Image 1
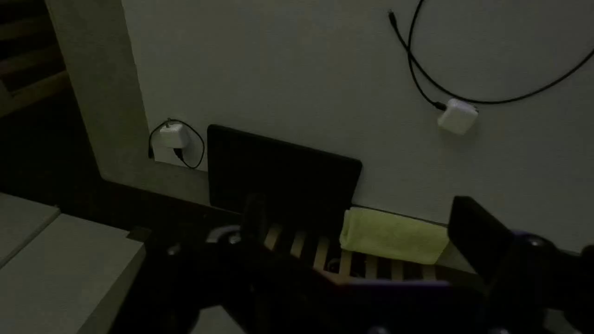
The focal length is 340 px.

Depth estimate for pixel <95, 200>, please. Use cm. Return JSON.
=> {"value_cm": 151.9}
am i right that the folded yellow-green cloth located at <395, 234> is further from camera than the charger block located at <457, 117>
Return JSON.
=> {"value": true}
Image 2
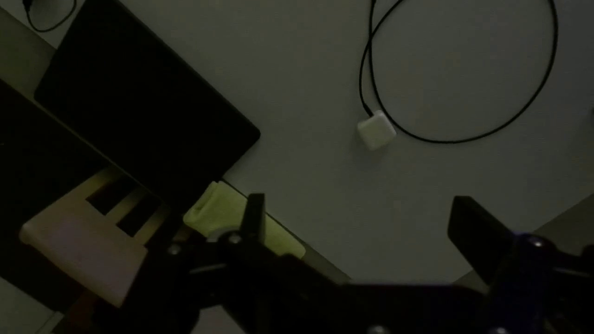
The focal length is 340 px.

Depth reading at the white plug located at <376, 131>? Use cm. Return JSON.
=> {"value_cm": 48.9}
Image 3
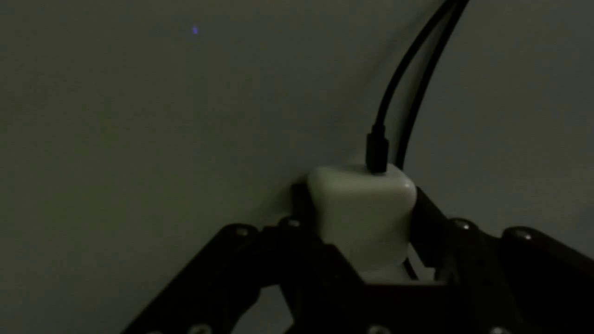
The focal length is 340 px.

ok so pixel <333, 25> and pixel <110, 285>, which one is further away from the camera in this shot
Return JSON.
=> {"value": "pixel <110, 285>"}
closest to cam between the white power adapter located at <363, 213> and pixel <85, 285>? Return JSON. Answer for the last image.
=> {"value": "white power adapter located at <363, 213>"}
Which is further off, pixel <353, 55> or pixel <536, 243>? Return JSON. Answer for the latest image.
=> {"value": "pixel <353, 55>"}
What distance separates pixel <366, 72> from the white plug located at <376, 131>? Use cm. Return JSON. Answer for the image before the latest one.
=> {"value_cm": 8.5}
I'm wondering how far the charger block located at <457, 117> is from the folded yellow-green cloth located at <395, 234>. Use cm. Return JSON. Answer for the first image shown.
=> {"value_cm": 27.5}
